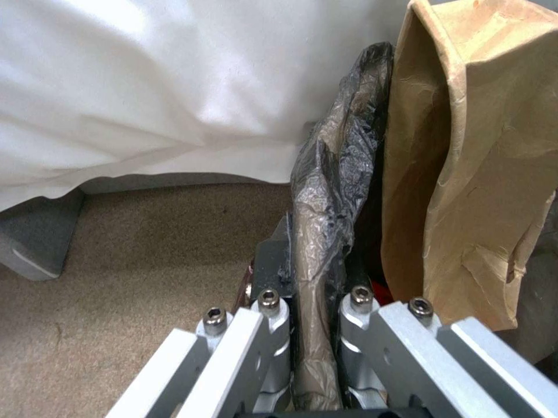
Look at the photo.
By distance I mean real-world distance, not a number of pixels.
Q: How much is the distance from the point at (111, 121) to the point at (89, 170)? A rough figure will do.
A: 0.11m
Q: Based on this photo, what's the distance between the point at (114, 262) and the point at (206, 237)? A rough figure will do.
A: 0.17m
Q: Depth reading at the point at (206, 237)? A rough figure will do.
A: 0.52m
Q: Can you tell how far the point at (349, 108) is from the camera? A rough figure will do.
A: 0.13m
Q: From this vantage point, how far off is the point at (114, 262)? A rough figure will do.
A: 0.52m
